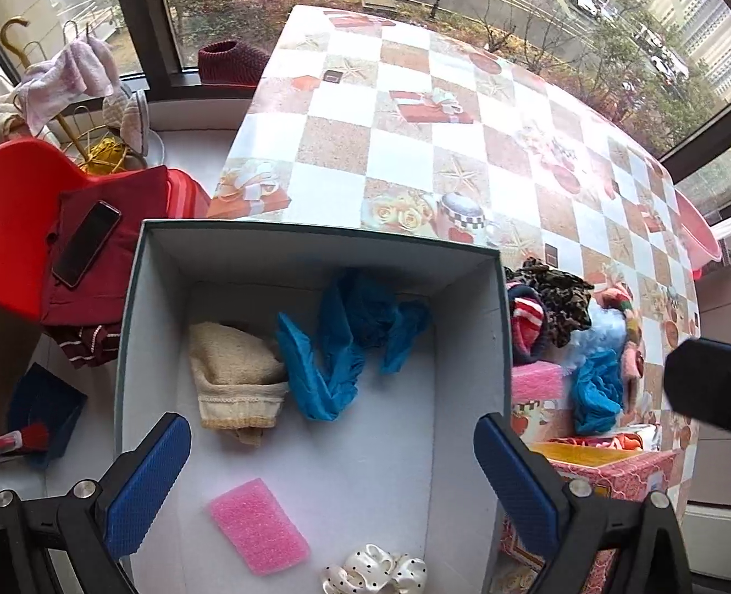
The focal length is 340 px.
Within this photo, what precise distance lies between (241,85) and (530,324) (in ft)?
2.958

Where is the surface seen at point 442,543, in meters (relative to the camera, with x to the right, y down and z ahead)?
(0.062, 0.179, 0.196)

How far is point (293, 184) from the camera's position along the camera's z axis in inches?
11.07

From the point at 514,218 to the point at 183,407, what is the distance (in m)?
0.354

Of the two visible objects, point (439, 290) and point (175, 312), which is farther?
point (439, 290)

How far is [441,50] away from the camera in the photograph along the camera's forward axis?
380 millimetres

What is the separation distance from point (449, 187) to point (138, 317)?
290 millimetres

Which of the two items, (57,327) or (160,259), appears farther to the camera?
(57,327)

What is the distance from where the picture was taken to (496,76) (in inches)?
15.39

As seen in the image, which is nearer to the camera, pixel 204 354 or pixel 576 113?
pixel 204 354

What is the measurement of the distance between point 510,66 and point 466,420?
51.2cm

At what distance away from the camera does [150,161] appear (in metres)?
0.802

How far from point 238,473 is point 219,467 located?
1.5 cm

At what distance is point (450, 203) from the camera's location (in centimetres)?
31.3

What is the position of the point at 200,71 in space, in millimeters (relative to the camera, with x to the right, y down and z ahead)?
(-414, -613, 670)

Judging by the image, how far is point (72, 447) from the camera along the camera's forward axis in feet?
1.888

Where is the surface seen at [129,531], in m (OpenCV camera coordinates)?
(-0.057, 0.058, 0.053)

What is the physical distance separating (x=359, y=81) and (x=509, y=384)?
1.141 feet

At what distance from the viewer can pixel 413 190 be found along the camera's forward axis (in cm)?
30.7

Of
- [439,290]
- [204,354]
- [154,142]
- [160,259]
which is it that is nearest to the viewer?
[160,259]

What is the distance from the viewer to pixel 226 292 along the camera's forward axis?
24.3cm

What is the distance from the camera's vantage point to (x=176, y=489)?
19.3cm

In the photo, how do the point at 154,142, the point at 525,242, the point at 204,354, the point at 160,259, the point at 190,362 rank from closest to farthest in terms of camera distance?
the point at 160,259 → the point at 204,354 → the point at 190,362 → the point at 525,242 → the point at 154,142
